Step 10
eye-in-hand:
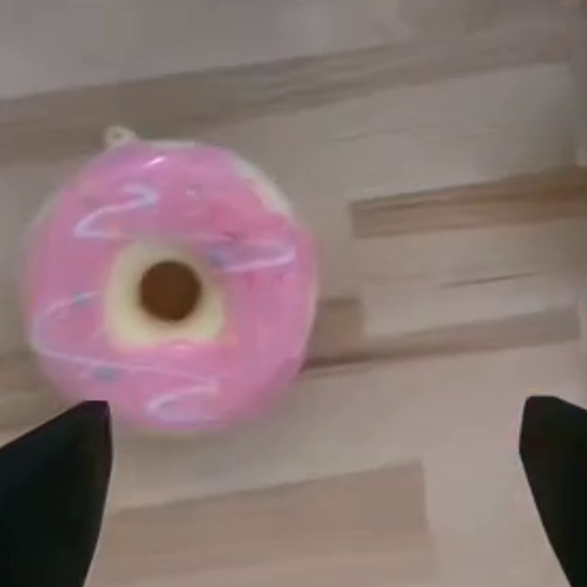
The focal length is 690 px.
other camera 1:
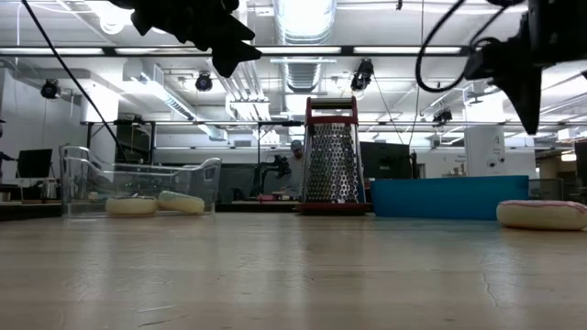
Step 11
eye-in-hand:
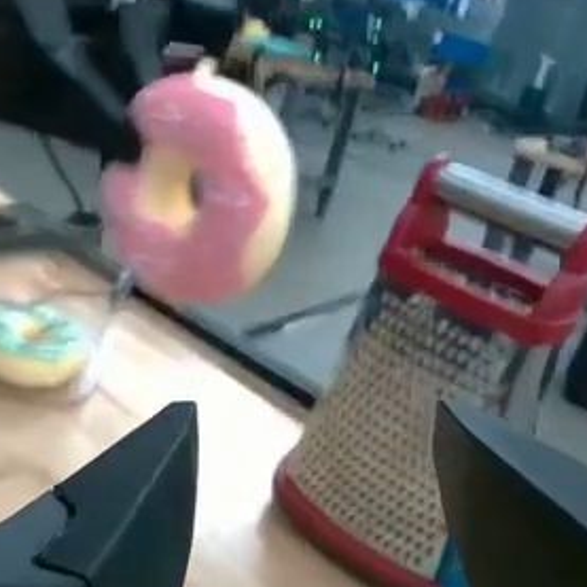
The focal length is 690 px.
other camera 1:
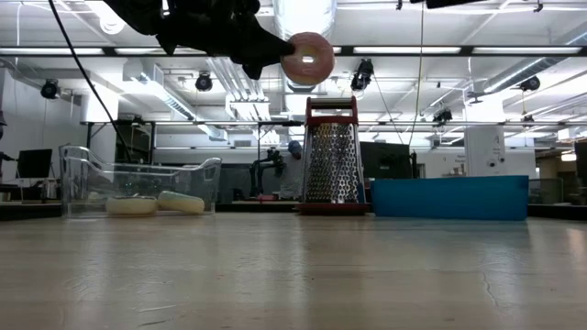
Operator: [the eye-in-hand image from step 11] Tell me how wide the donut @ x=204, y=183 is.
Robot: 0.062 m
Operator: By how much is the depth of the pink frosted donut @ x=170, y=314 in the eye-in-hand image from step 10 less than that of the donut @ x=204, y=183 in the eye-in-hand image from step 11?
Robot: 0.045 m
